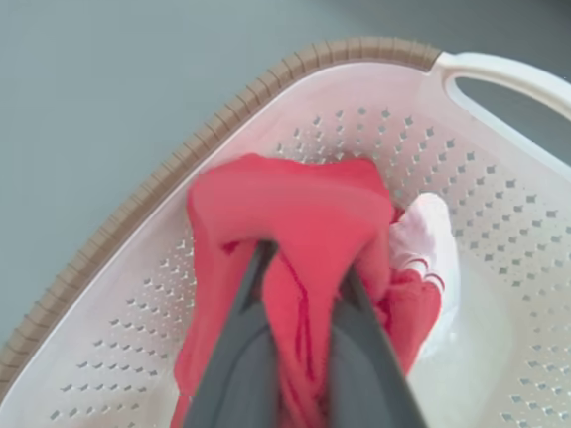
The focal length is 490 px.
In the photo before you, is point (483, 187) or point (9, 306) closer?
point (483, 187)

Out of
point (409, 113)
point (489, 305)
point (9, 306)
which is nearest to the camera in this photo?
point (409, 113)

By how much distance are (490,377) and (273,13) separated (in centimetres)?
36.2

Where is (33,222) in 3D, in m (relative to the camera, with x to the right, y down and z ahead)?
(-0.212, 0.008, 0.414)

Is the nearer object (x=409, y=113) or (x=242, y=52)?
(x=409, y=113)

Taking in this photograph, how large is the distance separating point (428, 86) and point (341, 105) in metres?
0.049

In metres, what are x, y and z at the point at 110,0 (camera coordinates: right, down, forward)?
(-0.169, -0.207, 0.468)

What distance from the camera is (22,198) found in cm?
42.0

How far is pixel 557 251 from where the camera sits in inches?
9.55

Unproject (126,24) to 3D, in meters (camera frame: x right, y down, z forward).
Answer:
(-0.151, -0.181, 0.461)

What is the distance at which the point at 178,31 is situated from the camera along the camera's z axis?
0.456 metres

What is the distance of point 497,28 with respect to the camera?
42.4 cm

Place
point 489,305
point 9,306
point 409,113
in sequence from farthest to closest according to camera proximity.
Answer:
point 9,306, point 489,305, point 409,113

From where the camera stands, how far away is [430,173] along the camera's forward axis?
0.279 m

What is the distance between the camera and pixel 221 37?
1.484 ft

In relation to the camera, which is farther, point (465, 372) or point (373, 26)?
point (373, 26)

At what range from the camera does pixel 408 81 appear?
0.785ft

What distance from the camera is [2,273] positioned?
403 millimetres

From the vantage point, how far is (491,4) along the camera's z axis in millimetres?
431

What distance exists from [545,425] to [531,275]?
80 millimetres

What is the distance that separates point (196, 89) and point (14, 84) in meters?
0.169

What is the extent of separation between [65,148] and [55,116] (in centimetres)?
3.4

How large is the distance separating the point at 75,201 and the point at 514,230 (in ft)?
1.123
